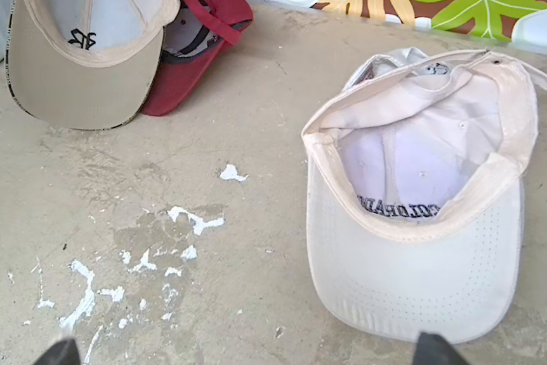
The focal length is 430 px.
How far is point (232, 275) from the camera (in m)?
0.400
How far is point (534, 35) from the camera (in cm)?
60.1
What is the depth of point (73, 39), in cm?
54.7
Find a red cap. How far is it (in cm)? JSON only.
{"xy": [210, 21], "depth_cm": 57.6}
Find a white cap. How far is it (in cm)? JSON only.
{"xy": [422, 140], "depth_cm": 45.7}
